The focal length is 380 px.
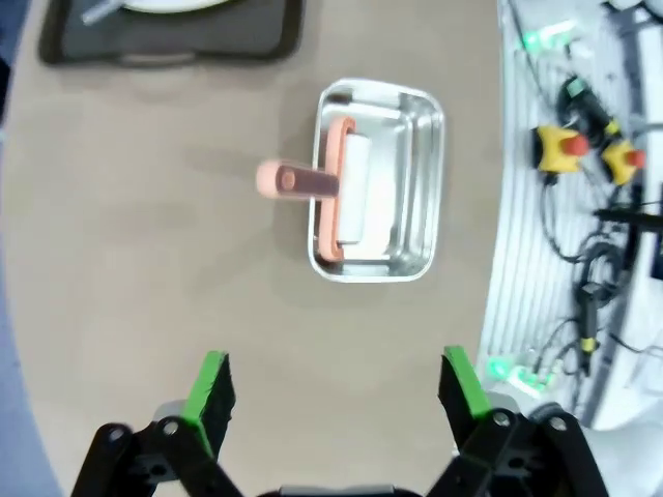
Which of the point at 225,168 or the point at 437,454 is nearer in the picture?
the point at 225,168

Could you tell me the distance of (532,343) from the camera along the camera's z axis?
26.87 inches

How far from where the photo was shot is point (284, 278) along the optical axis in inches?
15.47

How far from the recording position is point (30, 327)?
1.091 ft

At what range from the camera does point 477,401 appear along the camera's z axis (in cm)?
10.2

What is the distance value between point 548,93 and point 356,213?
0.54 m

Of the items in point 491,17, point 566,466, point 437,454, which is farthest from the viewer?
point 437,454

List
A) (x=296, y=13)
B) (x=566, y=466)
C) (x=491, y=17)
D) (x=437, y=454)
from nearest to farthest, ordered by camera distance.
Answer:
1. (x=566, y=466)
2. (x=296, y=13)
3. (x=491, y=17)
4. (x=437, y=454)

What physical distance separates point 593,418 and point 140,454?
1086 mm

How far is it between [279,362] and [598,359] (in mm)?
817

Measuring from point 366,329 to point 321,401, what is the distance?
10.3 centimetres

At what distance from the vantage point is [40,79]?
0.29m

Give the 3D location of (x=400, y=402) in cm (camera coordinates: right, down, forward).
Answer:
(9.1, 19.1, 45.5)

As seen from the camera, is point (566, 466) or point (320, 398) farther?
point (320, 398)

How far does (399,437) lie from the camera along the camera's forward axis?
467 millimetres

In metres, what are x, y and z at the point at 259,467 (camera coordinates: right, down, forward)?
(-0.091, 0.275, 0.427)

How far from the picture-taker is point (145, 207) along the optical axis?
348 millimetres

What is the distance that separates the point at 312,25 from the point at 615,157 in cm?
66.8

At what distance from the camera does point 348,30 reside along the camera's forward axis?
1.189 ft

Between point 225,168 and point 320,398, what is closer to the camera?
point 225,168

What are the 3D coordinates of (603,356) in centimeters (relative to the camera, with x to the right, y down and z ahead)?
(69.4, 26.0, 75.5)

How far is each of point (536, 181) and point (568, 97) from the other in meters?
0.19

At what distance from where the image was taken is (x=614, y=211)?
0.56 m
